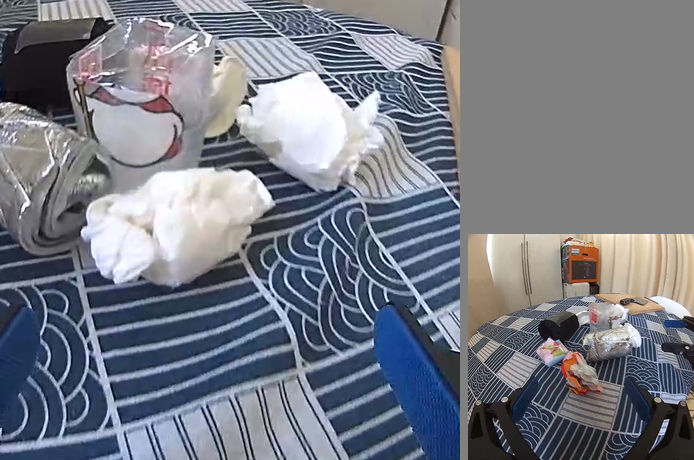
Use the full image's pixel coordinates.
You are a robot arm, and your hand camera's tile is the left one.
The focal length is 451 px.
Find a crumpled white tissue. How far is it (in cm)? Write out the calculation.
Pixel: (174, 224)
Opposite edges: (158, 173), (201, 275)
Span in pixels = sqrt((201 - 158)**2 + (275 - 173)**2) = 111 px
Actual span ~ 4.5 cm
Distance from the camera = focal length * actual span / span in pixels = 451 * 4.5 / 111 = 18.3 cm
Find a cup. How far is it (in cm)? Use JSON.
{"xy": [145, 108], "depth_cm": 18.5}
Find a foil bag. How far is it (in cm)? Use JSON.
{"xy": [36, 174], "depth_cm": 16.9}
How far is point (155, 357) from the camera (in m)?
0.167
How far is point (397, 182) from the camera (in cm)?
25.8
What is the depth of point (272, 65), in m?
0.364
